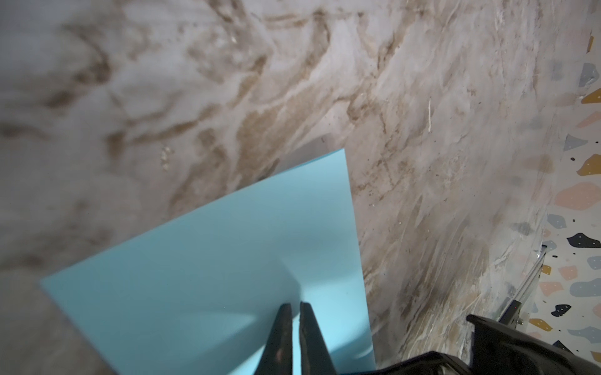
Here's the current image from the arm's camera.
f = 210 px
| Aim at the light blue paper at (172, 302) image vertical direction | up |
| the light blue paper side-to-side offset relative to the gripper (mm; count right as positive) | -41 |
